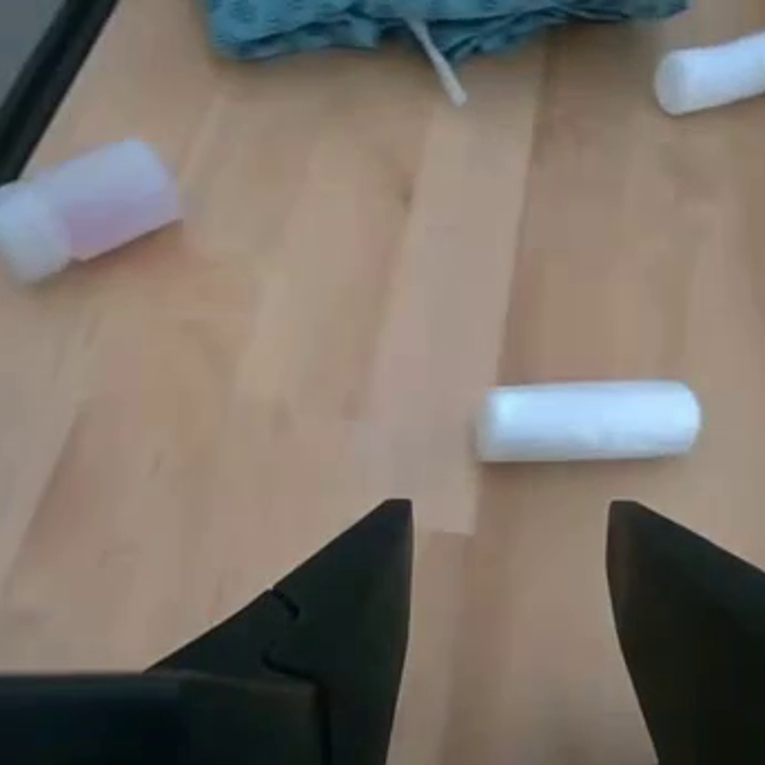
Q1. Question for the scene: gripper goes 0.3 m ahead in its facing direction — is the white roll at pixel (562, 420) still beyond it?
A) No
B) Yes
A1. A) No

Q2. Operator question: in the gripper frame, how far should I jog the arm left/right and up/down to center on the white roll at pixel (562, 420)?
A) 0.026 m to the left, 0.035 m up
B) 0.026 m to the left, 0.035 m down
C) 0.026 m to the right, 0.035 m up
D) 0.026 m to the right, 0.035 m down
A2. D) 0.026 m to the right, 0.035 m down

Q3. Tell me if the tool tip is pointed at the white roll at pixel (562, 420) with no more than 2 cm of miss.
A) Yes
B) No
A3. B) No

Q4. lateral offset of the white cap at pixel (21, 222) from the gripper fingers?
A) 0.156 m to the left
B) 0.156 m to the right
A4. A) 0.156 m to the left

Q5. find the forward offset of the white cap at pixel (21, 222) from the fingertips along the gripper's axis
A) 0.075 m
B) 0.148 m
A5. B) 0.148 m

